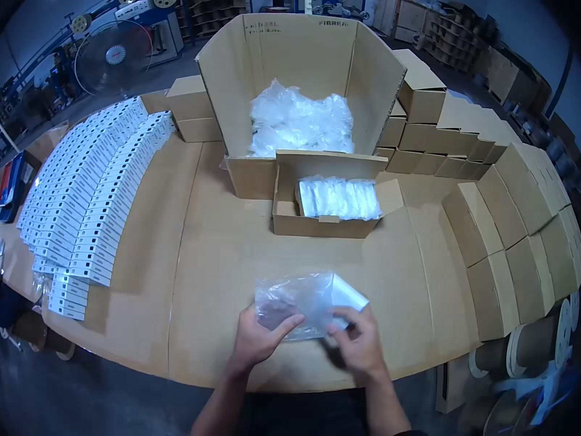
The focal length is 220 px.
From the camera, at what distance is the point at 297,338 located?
33.2 cm

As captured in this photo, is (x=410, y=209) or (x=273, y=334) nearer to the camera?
(x=273, y=334)

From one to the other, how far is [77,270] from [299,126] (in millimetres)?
708

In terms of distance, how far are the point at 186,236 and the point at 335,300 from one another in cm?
37.6

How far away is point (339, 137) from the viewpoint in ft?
1.822

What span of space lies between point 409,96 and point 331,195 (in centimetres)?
28.6

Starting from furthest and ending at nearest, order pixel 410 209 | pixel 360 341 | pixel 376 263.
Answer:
pixel 410 209, pixel 376 263, pixel 360 341

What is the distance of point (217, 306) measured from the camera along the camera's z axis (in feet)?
1.411

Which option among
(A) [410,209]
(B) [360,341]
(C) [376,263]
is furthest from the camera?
(A) [410,209]

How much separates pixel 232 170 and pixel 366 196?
0.945ft

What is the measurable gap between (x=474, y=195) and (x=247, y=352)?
26.46 inches

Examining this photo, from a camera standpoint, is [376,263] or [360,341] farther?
[376,263]

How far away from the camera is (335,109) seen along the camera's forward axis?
22.43 inches

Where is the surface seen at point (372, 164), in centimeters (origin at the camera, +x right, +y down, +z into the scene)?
(17.1, -10.9, 43.1)

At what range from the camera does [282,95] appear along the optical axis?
1.759 feet

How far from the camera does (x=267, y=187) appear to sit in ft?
1.577

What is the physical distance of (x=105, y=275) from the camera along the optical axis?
410 mm

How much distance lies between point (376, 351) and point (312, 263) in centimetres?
24.3

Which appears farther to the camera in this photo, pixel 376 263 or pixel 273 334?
pixel 376 263

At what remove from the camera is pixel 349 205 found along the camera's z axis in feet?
1.441

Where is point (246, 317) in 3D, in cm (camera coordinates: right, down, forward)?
(-6.3, 14.7, 30.6)

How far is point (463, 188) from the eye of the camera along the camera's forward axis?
48.1 centimetres

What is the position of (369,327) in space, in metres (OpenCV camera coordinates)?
(0.125, 0.167, 0.302)
